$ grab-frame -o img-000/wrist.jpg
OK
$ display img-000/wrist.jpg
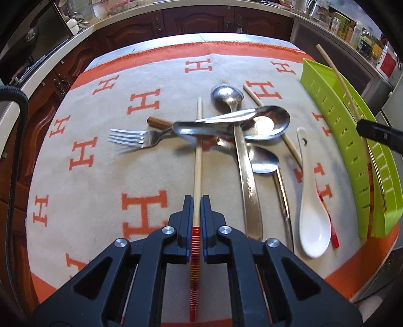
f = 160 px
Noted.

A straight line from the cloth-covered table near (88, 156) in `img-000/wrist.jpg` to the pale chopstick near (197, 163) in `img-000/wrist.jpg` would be 13.7 centimeters long.
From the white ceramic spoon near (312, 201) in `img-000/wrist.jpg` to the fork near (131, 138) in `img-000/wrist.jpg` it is 20.1 centimeters.
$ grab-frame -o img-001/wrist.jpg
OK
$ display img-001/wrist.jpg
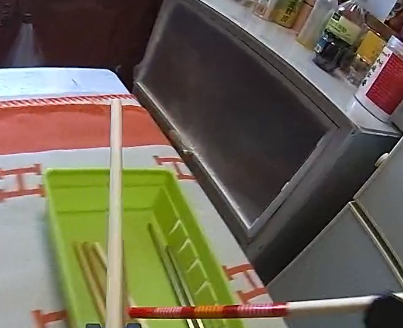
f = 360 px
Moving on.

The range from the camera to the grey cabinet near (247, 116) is 75.0 centimeters.
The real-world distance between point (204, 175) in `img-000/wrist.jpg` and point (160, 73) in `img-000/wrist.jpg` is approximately 19.5 centimeters.
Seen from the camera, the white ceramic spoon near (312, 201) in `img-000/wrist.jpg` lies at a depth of 11.5 centimeters.
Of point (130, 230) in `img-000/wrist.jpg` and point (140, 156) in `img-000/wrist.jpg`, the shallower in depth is point (130, 230) in `img-000/wrist.jpg`.
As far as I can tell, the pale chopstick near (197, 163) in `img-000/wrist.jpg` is 14.7 centimeters from the camera.
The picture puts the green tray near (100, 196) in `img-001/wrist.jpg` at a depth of 30.5 centimeters.
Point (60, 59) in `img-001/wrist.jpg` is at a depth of 90.1 centimeters.
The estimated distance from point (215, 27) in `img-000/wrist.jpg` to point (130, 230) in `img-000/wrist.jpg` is 91.2 centimeters.
